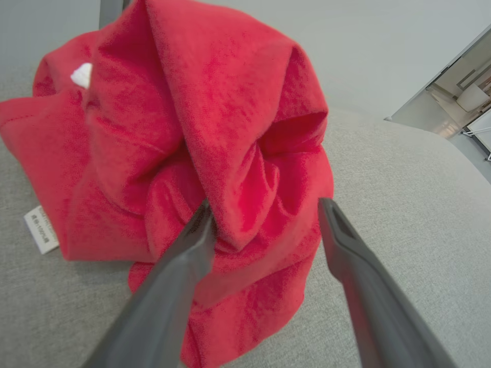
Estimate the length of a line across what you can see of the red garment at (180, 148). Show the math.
Actual size ≈ 16.5 cm
Endpoints: (106, 27), (286, 322)
Size in the image = √((286 - 106)² + (322 - 27)²) = 346 px
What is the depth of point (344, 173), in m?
0.31
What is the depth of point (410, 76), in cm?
84.2
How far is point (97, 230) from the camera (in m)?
0.10
